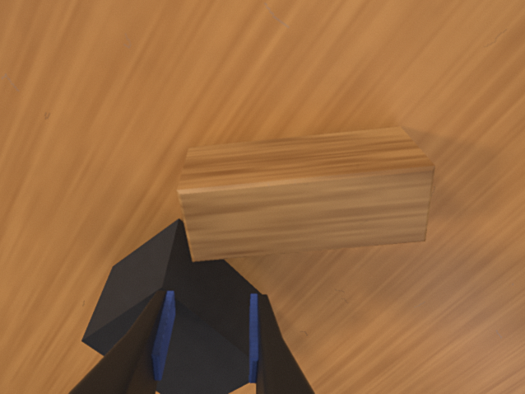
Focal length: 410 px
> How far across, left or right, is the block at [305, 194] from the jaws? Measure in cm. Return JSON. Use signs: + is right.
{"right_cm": 3}
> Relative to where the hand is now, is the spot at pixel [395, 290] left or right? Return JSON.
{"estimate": "right"}
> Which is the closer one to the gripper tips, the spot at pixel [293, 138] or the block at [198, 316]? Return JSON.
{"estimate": "block at [198, 316]"}
